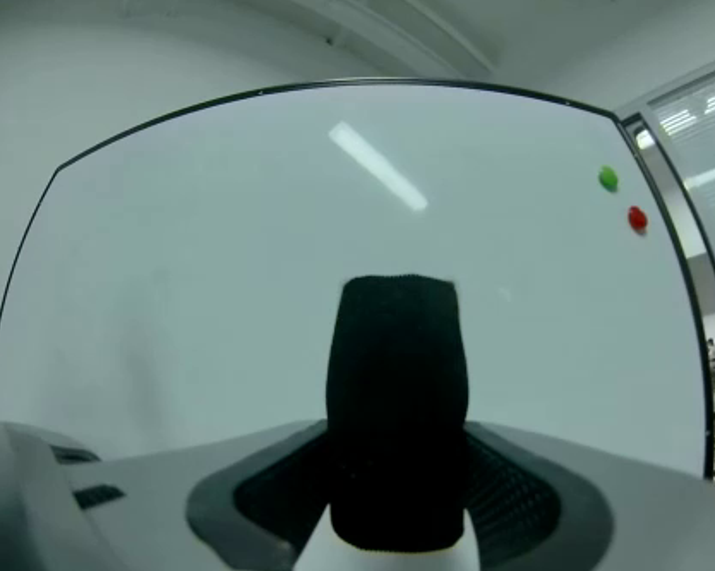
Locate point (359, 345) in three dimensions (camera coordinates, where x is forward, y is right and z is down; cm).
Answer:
(9.7, 0.0, 2.3)

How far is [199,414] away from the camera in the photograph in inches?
7.50

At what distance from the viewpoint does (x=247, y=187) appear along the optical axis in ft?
0.861

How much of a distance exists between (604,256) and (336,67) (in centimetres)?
192.5

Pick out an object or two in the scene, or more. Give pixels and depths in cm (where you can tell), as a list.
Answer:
- red magnet (638, 218)
- green magnet (609, 179): 20.9 cm
- eraser (393, 408): 8.6 cm

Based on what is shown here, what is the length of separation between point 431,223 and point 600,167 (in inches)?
9.98

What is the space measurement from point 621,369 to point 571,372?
0.058 m

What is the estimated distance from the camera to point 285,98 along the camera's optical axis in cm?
31.6

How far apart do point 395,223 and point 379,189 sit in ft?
0.139

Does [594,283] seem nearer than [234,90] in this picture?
Yes

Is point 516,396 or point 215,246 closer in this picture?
point 516,396

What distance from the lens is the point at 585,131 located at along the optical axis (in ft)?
0.802

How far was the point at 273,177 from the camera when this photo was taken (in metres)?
0.262

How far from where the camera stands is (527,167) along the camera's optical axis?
0.757 ft

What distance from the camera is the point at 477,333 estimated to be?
0.600ft

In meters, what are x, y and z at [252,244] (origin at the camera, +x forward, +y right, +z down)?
(0.236, -0.098, -0.038)

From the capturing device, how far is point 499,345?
177 millimetres

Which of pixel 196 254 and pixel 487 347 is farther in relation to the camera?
pixel 196 254
